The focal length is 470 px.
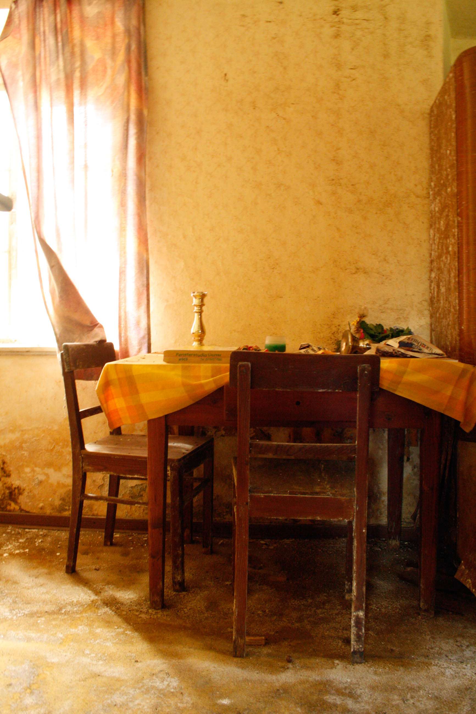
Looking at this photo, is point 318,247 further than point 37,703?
Yes

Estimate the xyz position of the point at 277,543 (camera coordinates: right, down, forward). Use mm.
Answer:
(197, 940, 2373)

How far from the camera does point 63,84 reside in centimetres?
249

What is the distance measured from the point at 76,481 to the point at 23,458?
0.77m

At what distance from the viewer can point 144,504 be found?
185 centimetres

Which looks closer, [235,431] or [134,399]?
[134,399]

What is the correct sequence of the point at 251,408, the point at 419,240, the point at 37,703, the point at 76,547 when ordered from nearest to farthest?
the point at 37,703 → the point at 251,408 → the point at 76,547 → the point at 419,240

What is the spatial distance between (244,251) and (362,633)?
182cm

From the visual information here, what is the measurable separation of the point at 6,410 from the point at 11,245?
97 cm

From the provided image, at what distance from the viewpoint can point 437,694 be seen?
51.6 inches

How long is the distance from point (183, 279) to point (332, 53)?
1436 mm

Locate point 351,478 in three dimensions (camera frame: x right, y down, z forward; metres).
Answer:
(0.39, 0.42, 1.64)

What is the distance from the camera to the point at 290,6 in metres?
2.52

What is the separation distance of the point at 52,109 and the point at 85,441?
178 centimetres

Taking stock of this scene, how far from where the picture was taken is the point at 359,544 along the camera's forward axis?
56.1 inches

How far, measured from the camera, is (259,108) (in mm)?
2531

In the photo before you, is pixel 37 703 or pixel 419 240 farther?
pixel 419 240

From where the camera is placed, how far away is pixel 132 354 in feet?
8.05

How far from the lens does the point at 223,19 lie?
2539 mm

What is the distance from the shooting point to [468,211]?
2.00 metres

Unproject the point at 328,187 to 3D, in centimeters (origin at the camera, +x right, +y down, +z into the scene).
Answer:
(48, -90, 251)

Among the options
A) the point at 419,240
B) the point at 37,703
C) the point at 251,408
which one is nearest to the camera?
the point at 37,703

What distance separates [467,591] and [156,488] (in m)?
1.34
